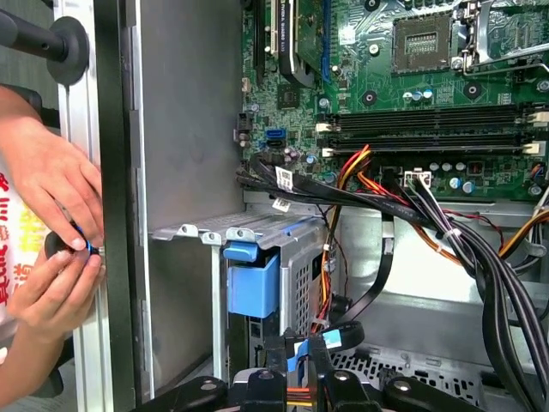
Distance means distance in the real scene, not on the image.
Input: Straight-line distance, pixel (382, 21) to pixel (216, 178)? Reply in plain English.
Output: My estimate is 18.4 cm.
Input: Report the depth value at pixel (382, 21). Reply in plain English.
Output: I'd say 26.7 cm.
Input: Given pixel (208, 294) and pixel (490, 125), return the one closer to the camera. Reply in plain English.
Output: Pixel (490, 125) is in front.
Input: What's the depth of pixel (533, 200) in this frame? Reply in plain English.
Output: The depth is 24.2 cm.
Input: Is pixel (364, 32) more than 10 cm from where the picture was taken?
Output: yes
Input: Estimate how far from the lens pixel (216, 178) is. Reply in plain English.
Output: It's about 29.4 cm away.
